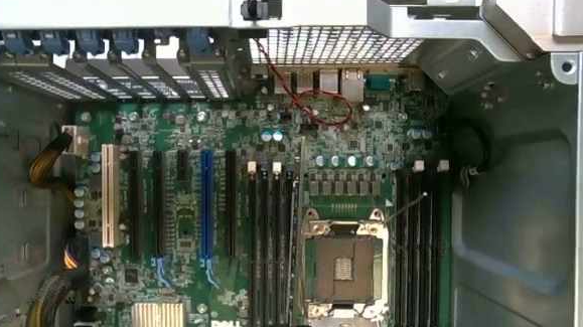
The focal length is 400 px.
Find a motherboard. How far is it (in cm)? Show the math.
Location: (233, 218)
Opposite edges: (89, 251), (449, 222)
Size in the image = sqrt((449 - 89)**2 + (251 - 222)**2) = 361 px
Physical size ~ 30.7 cm
Distance from the camera = focal length * physical size / size in the image = 400 * 30.7 / 361 = 34.0 cm
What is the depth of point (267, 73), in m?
0.31
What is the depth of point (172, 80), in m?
0.28
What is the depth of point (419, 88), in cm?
31.1
